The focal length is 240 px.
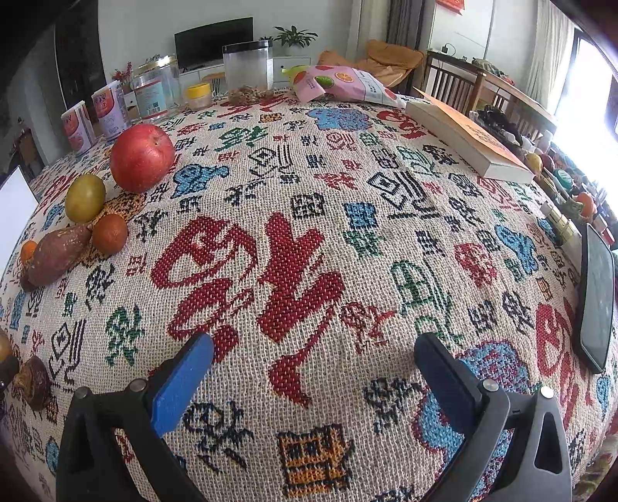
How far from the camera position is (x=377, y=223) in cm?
16.4

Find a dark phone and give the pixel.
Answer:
[596,305]

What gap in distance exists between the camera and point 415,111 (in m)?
0.30

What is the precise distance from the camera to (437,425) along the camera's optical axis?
86 mm

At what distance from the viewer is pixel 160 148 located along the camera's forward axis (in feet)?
0.54

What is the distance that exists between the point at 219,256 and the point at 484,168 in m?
0.30

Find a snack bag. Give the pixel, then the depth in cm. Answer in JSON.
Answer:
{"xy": [343, 82], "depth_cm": 29.5}

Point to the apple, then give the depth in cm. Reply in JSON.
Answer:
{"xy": [141, 157], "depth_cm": 14.8}

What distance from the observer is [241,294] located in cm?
12.7

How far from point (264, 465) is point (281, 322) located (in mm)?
74

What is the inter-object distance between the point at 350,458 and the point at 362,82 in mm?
465

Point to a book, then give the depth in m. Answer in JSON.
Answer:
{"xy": [469, 138], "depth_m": 0.227}

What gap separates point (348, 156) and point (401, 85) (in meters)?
2.25

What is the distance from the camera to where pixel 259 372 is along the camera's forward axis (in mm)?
103

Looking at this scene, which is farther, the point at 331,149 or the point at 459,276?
the point at 331,149

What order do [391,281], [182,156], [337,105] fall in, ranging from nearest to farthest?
[391,281] → [182,156] → [337,105]

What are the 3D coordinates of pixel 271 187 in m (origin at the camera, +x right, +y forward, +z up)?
(-0.031, 0.170, 0.059)

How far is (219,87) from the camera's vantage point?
183.0 centimetres

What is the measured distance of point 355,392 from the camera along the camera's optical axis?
99 mm

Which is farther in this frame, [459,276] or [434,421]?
[459,276]

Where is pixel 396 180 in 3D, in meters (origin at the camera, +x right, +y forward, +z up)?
(0.075, 0.195, 0.077)
